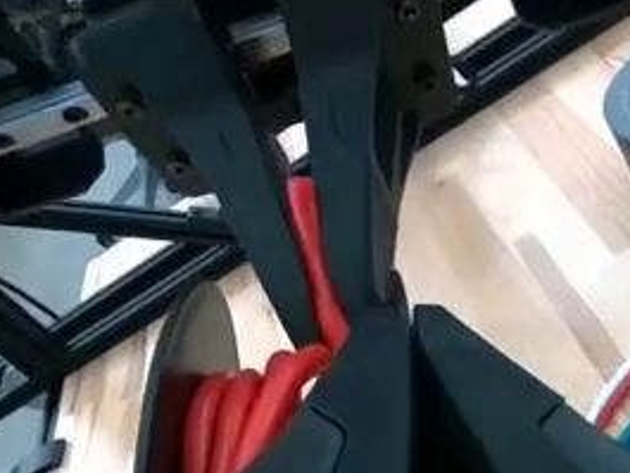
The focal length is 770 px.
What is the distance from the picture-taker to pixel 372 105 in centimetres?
14.4

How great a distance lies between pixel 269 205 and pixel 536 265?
0.36 m

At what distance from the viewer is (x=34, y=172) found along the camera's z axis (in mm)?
206

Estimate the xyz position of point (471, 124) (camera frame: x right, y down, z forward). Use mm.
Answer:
(127, -91, 618)

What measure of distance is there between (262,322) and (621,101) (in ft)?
1.02

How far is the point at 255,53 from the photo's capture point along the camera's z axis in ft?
0.56

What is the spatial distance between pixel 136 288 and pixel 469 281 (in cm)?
34.1

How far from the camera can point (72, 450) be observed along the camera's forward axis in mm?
619

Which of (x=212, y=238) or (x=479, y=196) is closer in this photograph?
(x=479, y=196)

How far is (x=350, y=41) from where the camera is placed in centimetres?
14.8

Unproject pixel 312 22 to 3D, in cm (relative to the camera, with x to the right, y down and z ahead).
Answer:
(0.0, -4.2, 14.8)

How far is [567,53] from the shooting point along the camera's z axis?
0.61 metres

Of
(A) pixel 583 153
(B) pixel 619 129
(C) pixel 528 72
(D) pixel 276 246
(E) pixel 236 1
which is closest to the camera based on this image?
(D) pixel 276 246

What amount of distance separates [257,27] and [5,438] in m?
0.64

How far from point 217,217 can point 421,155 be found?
179 mm

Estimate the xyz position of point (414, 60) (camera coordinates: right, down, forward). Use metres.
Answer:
(0.022, -0.038, 0.166)

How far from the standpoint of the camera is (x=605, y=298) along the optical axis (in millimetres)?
419

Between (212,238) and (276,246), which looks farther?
(212,238)

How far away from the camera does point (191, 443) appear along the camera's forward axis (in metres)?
0.11

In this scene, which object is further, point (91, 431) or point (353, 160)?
point (91, 431)

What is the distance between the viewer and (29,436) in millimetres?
679

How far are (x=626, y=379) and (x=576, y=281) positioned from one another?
0.08 metres

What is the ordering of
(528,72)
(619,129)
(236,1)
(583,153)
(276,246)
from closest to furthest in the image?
(276,246)
(236,1)
(619,129)
(583,153)
(528,72)
